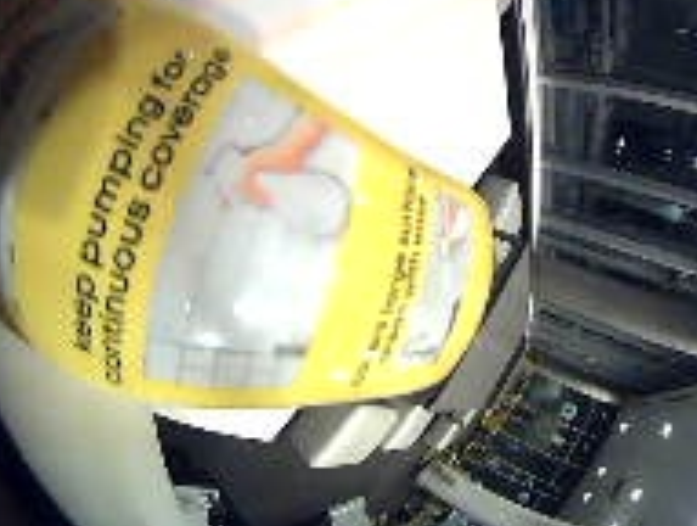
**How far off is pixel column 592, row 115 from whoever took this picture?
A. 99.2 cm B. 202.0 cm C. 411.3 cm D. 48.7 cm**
B.

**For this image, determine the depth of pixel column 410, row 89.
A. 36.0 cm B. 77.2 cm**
A.

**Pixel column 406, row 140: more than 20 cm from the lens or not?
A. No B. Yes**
B.

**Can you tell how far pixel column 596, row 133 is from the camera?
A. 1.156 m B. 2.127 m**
B.

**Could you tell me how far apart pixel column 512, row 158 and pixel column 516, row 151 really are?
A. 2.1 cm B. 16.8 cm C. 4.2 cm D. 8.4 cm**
D.

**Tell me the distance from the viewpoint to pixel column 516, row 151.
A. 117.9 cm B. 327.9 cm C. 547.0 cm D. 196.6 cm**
D.

